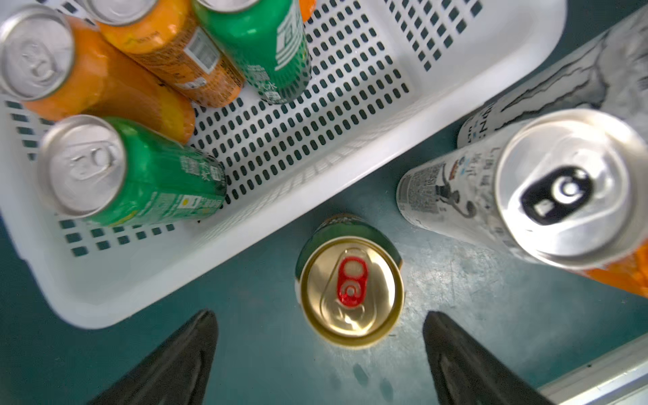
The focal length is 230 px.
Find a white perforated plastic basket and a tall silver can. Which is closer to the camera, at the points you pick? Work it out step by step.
White perforated plastic basket: at (412, 61), depth ~ 21.7 cm
Tall silver can: at (541, 193), depth ~ 8.4 cm
Compare the depths: 8.4 < 21.7
Closer: tall silver can
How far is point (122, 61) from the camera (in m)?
0.15
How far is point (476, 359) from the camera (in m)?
0.07
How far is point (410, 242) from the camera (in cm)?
22.6
